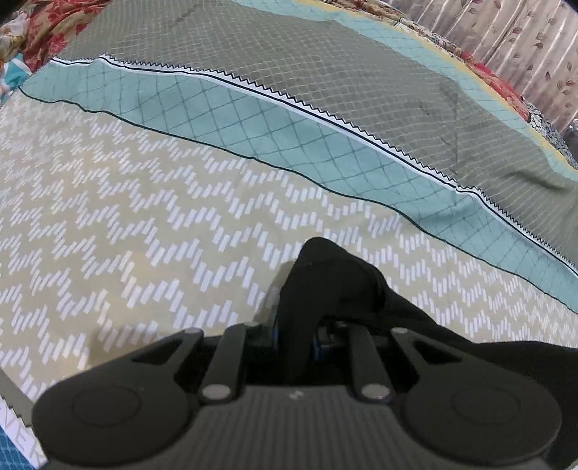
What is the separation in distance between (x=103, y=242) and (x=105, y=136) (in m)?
0.14

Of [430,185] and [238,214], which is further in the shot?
[430,185]

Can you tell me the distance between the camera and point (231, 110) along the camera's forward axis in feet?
0.80

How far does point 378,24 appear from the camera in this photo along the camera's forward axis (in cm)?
33.2

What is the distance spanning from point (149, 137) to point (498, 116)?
0.52 meters

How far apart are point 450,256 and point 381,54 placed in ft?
0.99

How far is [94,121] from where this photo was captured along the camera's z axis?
0.700 feet

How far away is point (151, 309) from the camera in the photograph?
14.5cm

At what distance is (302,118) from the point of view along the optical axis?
0.25 m

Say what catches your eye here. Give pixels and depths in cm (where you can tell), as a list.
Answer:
- red floral cover (43, 25)
- zigzag-patterned bedspread (144, 224): 17.3 cm

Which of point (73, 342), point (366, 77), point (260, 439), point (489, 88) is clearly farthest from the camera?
point (489, 88)

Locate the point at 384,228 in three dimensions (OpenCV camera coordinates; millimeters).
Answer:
(78, -19, 233)

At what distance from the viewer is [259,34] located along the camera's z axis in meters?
0.27

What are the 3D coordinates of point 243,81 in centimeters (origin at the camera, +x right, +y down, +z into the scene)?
(-5.7, -18.0, 24.3)

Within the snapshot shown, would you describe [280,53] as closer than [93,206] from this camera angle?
No

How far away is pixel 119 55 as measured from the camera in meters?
0.23

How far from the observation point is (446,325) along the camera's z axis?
0.655 ft

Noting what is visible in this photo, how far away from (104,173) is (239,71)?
0.18 metres
